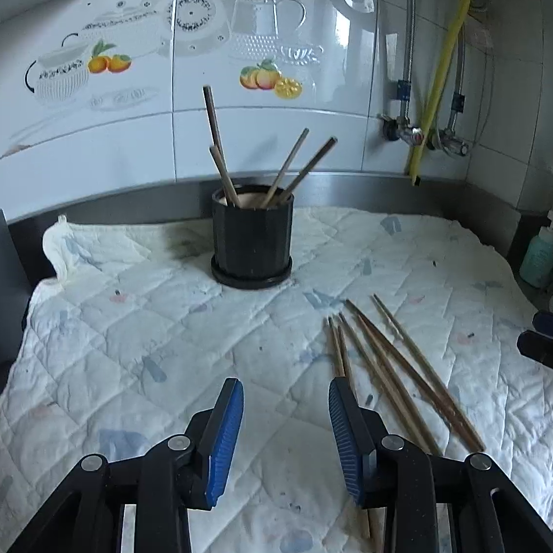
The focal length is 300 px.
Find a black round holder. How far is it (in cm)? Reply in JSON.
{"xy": [251, 257], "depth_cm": 36.9}
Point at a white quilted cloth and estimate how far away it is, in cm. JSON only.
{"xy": [134, 341], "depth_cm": 30.1}
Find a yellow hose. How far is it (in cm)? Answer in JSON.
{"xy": [441, 73], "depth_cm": 37.1}
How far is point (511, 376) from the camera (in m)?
0.279
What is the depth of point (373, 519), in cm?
17.3
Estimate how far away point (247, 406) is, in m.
0.253
